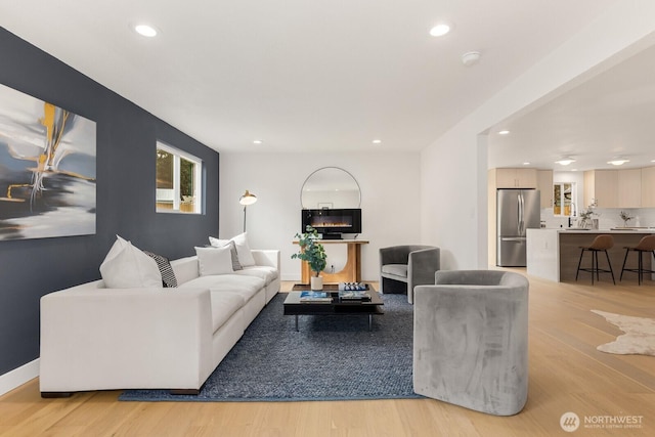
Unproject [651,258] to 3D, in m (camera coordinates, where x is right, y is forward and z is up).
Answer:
(6.04, 6.79, -0.74)

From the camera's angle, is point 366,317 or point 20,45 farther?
point 366,317

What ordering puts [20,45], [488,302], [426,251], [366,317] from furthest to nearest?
[426,251], [366,317], [20,45], [488,302]

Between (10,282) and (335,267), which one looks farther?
(335,267)

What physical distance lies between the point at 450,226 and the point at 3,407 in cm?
471

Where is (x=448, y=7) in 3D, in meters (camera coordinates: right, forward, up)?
(0.70, 2.10, 1.22)

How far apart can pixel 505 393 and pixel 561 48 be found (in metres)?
2.34

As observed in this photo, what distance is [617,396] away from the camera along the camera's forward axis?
2.30 m

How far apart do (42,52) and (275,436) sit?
306 centimetres

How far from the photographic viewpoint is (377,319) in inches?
159

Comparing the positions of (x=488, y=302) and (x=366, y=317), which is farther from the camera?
(x=366, y=317)

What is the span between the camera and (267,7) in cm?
210

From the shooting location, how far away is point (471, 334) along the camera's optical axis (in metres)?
2.08

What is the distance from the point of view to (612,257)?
266 inches

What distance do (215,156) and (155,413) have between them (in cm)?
501

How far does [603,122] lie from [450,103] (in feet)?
7.75

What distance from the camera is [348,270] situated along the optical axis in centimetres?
632

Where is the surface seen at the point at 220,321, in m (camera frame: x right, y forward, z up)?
(-0.81, 2.76, -0.79)

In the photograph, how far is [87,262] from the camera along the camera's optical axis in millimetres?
3107

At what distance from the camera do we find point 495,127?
3.79m

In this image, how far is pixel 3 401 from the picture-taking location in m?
2.26

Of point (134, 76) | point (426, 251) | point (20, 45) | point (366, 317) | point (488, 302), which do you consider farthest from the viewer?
point (426, 251)

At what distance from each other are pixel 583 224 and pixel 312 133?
680cm
